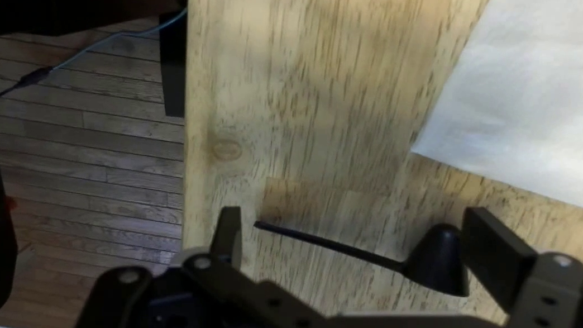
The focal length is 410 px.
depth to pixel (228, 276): 11 cm
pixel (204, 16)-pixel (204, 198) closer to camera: pixel (204, 16)
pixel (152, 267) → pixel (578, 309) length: 145 cm
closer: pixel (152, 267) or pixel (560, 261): pixel (560, 261)
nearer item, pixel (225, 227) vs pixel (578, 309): pixel (578, 309)
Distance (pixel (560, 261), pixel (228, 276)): 9 cm
